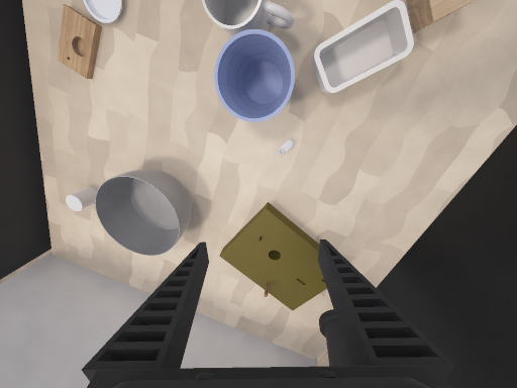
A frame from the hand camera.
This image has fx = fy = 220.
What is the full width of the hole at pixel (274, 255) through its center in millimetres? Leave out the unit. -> 25
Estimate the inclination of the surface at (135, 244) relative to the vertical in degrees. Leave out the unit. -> 2
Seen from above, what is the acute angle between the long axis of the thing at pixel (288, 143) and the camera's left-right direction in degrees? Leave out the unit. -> 46
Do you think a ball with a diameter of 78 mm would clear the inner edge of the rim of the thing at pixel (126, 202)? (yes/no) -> Yes
